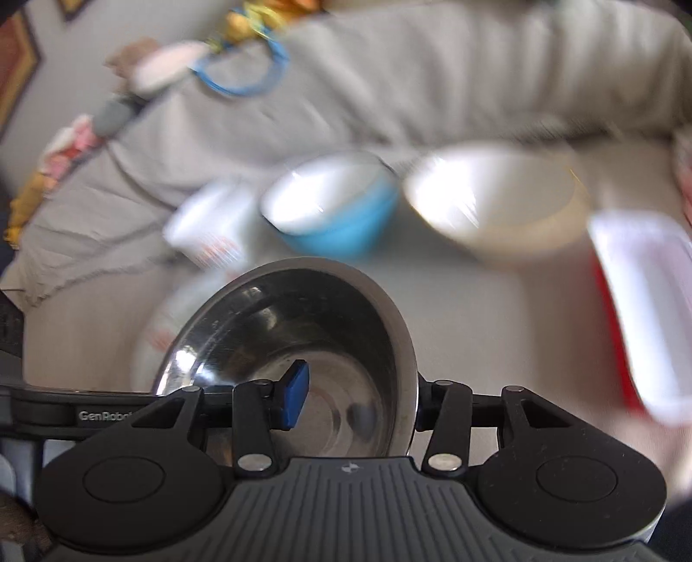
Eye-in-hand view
1. Depth reading at pixel (434, 304)?
A. 91 mm B. 257 mm C. 152 mm
B. 257 mm
2. I wonder if pixel (113, 271) is further away from the camera than pixel (392, 290).
A. Yes B. No
A. Yes
3. I want to know how far pixel (546, 129) is from the camera.
A. 356 mm B. 630 mm C. 1971 mm D. 1115 mm
A. 356 mm
4. From where the camera stands, is pixel (267, 253) or pixel (328, 119) closer?
A. pixel (267, 253) B. pixel (328, 119)
A. pixel (267, 253)
5. Roughly how far is pixel (113, 271) from pixel (616, 190) in the actual scene?
A. 421 mm B. 2029 mm C. 924 mm
C. 924 mm
6. how far between pixel (267, 253) and pixel (546, 129)
A. 45 mm B. 95 mm C. 202 mm D. 427 mm
D. 427 mm
